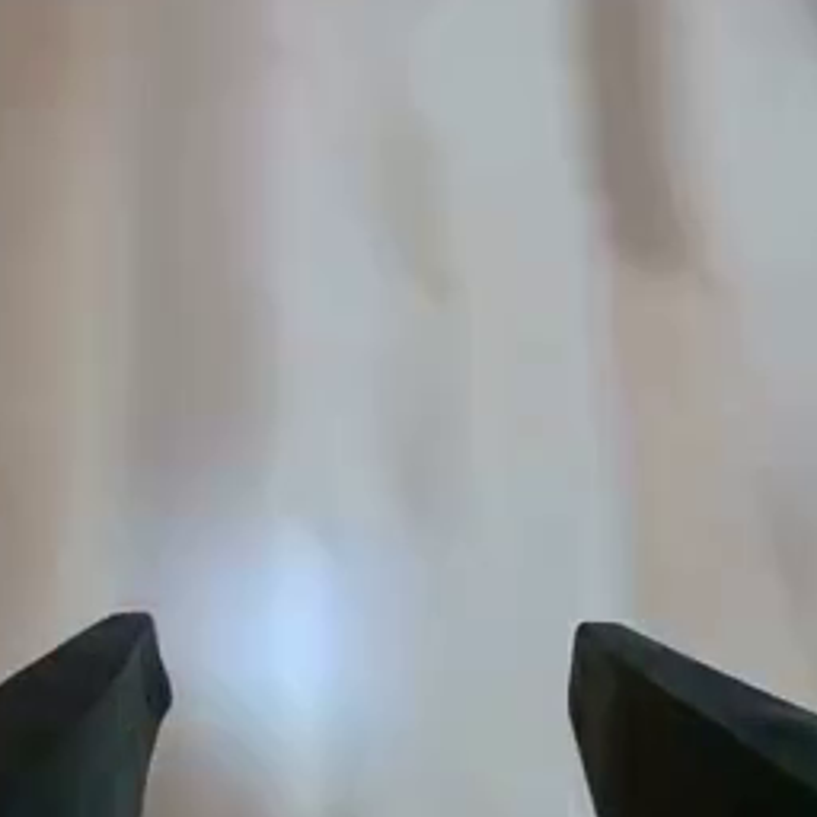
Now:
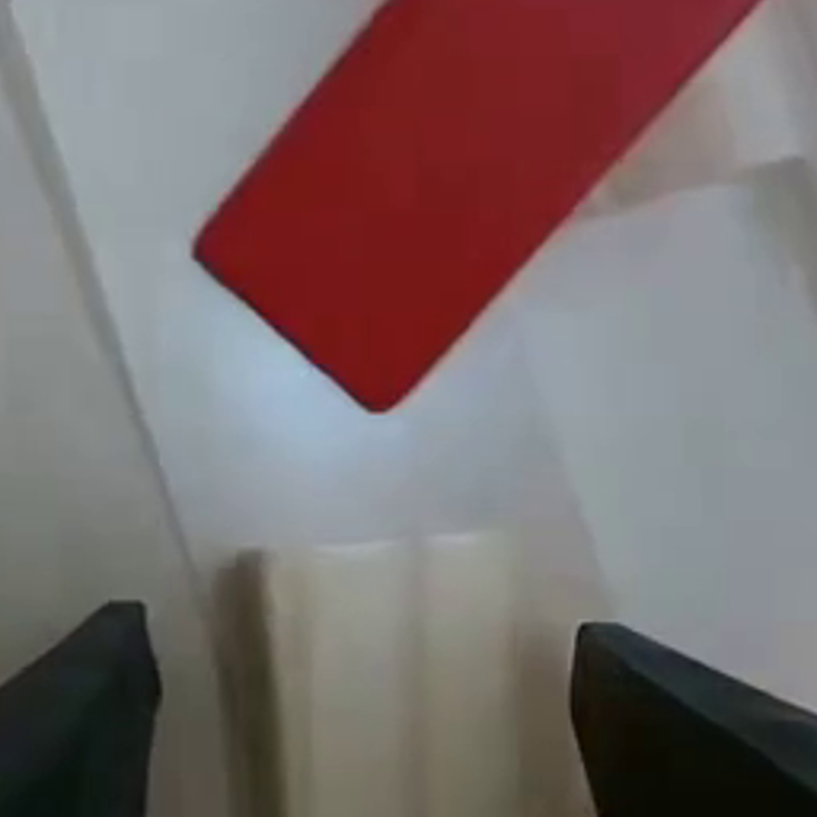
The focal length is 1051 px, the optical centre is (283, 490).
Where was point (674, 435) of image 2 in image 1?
out of view
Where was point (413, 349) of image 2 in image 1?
out of view
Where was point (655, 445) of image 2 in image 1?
out of view
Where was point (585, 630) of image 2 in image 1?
on the gripper
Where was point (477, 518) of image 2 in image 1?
out of view
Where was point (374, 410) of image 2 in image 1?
out of view
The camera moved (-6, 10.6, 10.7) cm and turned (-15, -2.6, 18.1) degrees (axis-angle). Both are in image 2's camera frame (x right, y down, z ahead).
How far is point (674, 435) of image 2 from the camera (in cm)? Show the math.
Match in image 1: out of view, so can't triangulate
Estimated depth ≈ 11.6 cm
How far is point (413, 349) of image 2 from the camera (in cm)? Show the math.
Match in image 1: out of view, so can't triangulate
Estimated depth ≈ 11.2 cm
